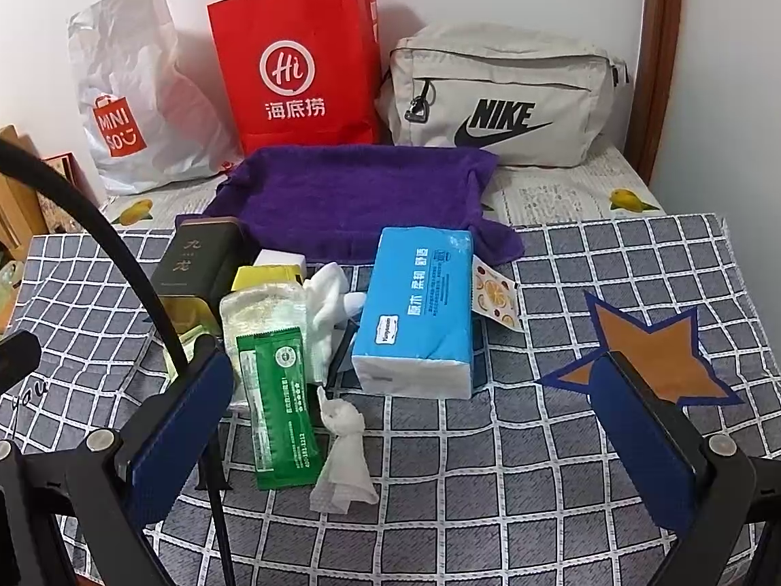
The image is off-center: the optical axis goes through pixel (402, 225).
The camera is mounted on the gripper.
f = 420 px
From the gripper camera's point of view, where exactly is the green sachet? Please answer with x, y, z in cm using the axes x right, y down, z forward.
(-10.4, 13.8, 29.0)
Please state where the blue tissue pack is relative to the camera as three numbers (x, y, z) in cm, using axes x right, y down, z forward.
(0.6, 5.8, 32.6)
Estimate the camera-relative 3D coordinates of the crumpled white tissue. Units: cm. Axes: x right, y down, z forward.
(-5.0, 16.1, 26.7)
